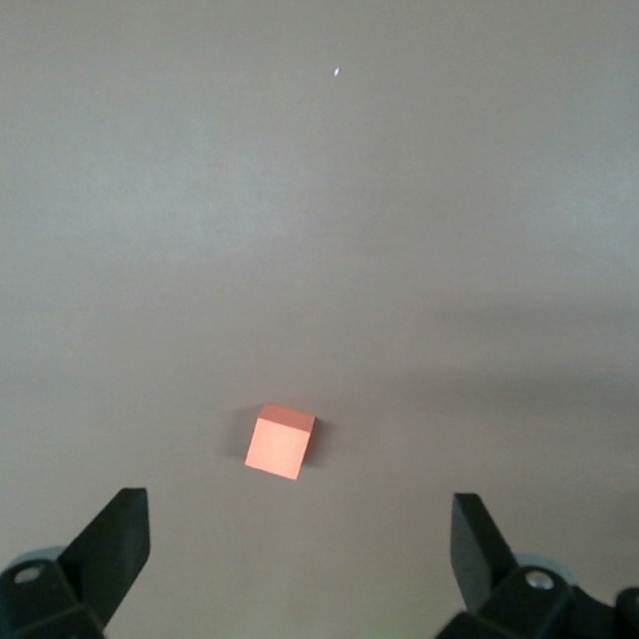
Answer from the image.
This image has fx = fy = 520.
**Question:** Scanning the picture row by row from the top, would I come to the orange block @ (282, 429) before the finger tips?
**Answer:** Yes.

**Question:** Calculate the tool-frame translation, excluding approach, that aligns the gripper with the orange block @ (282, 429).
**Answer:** The sideways and vertical offset from the gripper's axis to the orange block @ (282, 429) is 4.7 centimetres left and 9.3 centimetres down.

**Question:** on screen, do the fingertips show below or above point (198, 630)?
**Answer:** The fingertips appear above point (198, 630) in the picture.

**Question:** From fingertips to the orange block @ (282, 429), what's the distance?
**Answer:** The fingertips are 42.8 centimetres from the orange block @ (282, 429).

